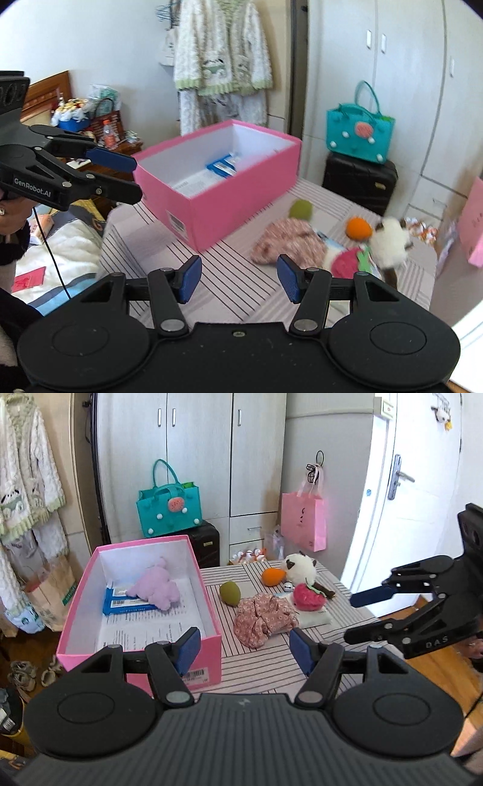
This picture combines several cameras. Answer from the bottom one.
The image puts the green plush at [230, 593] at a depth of 42 cm.
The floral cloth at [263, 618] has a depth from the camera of 35 cm.
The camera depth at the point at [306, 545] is 107 cm.
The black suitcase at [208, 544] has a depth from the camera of 106 cm.
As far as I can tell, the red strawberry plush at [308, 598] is 39 cm from the camera.
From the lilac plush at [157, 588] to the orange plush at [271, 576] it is 23 cm.
